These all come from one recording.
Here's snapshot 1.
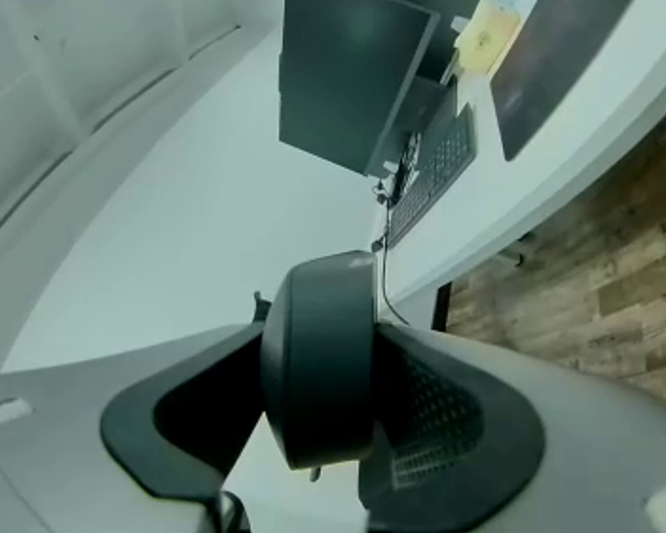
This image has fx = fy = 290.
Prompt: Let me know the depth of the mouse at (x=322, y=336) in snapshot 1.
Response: 0.094 m.

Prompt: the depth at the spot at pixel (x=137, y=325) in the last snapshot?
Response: 1.477 m.

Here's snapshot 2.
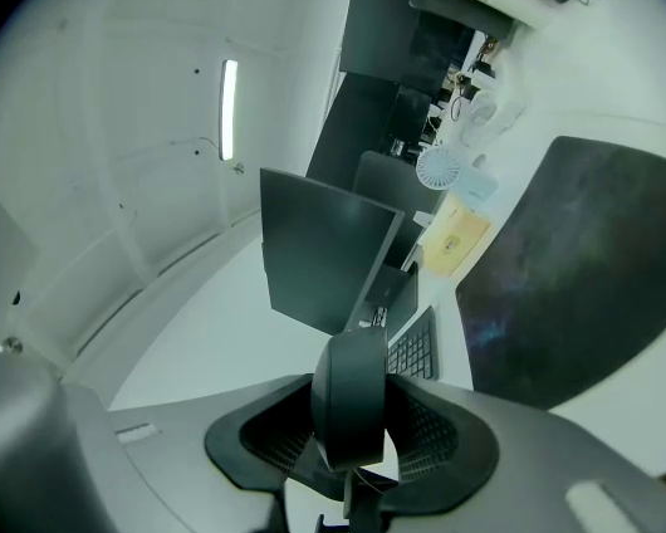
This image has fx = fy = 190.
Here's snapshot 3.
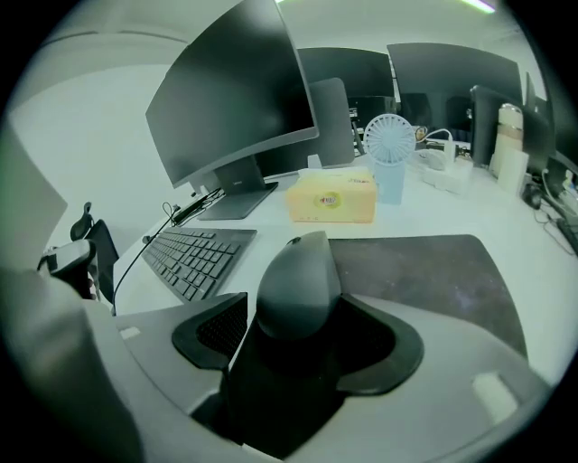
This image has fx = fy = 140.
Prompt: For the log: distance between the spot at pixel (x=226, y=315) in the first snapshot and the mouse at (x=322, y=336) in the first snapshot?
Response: 1.676 m.

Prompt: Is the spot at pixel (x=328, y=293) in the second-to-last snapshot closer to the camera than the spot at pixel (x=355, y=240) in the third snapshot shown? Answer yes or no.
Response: No.

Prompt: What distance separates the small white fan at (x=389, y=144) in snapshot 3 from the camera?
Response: 0.142 m.

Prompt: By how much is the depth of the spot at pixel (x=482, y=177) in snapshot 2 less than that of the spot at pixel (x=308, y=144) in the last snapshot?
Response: 0.130 m.

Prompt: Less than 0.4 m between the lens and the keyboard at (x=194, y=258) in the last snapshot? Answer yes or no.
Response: Yes.

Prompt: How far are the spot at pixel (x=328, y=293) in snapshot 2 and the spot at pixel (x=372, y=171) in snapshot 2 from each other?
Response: 0.352 m.

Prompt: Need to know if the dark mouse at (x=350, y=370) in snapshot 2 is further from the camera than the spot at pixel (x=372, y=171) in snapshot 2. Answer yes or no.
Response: No.

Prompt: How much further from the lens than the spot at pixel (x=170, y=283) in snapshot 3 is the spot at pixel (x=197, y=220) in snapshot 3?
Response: 0.219 m.

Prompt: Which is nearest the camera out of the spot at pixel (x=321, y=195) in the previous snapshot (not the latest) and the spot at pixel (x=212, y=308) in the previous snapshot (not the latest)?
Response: The spot at pixel (x=321, y=195) in the previous snapshot (not the latest).

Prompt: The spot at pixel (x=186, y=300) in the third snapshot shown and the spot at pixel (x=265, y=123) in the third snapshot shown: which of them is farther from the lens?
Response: The spot at pixel (x=265, y=123) in the third snapshot shown.

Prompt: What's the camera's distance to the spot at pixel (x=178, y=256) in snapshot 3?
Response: 0.206 m.

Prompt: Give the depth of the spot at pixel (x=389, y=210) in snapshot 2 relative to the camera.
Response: 0.339 m.

